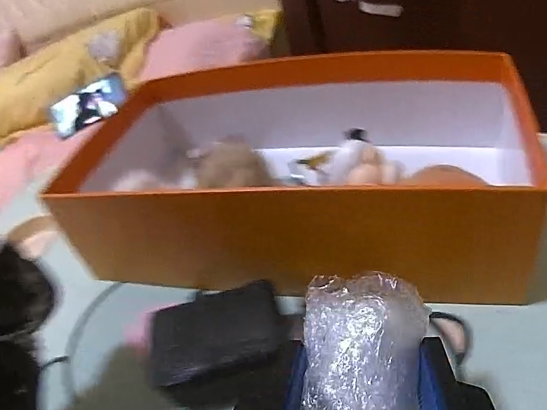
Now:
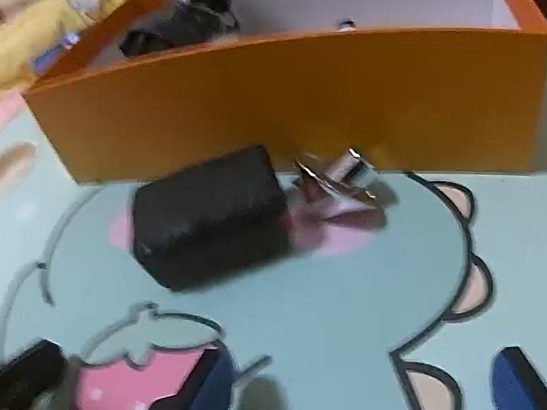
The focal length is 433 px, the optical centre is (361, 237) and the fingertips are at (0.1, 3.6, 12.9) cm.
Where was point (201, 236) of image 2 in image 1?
[213, 374]
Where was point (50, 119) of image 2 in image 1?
[66, 220]
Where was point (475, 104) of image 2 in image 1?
[472, 251]
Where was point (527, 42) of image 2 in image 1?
[526, 197]
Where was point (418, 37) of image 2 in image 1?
[419, 194]
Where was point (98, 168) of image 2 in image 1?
[114, 271]
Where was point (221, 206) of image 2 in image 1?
[230, 349]
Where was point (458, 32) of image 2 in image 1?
[458, 191]
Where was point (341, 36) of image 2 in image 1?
[345, 191]
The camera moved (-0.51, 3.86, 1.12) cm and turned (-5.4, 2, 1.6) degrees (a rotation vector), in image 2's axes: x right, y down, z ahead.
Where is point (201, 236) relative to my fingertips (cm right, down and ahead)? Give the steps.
Same point in image 1: (213, 374)
Lens distortion: too large to triangulate
Depth ≈ 13.9 cm
Right of the camera ≈ -5.4 cm
Down from the camera ≈ 0.0 cm
Offset = (right, down, depth) - fingertips = (-5.4, 0.0, 13.9) - (0.1, 3.6, 12.9) = (-5.5, -3.6, 1.0) cm
Would the fingertips close on that exact spot? no
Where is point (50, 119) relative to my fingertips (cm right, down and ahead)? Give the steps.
Same point in image 1: (66, 220)
Lens distortion: too large to triangulate
Depth ≈ 16.9 cm
Right of the camera ≈ -15.5 cm
Down from the camera ≈ -5.9 cm
Offset = (right, down, depth) - fingertips = (-15.5, -5.9, 16.9) - (0.1, 3.6, 12.9) = (-15.6, -9.5, 4.0) cm
Would the fingertips close on that exact spot? no
